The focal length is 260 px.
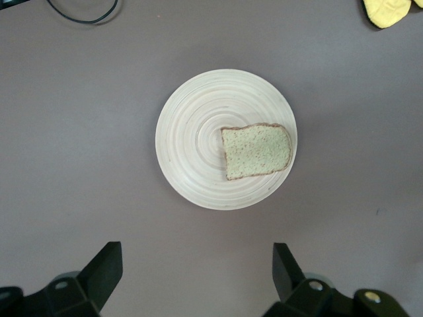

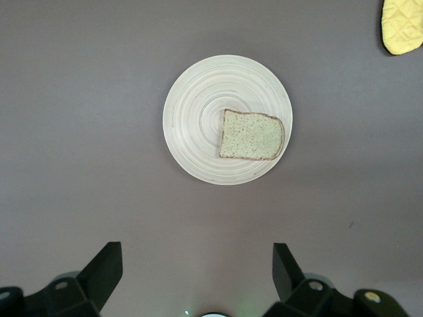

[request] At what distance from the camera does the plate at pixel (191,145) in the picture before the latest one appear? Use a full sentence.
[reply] The camera is separated from the plate at pixel (191,145) in the picture before the latest one by 57.4 centimeters.
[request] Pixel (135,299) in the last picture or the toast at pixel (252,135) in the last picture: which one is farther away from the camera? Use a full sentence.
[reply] Checking pixel (135,299) in the last picture against the toast at pixel (252,135) in the last picture, the farther from the camera turns out to be pixel (135,299) in the last picture.
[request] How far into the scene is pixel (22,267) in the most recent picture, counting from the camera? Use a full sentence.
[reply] From the lens, pixel (22,267) in the most recent picture is about 73.7 centimeters away.
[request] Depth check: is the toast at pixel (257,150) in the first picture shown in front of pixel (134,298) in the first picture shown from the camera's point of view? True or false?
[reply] True.
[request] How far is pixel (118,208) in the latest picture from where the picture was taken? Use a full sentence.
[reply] The depth of pixel (118,208) in the latest picture is 69.3 centimeters.
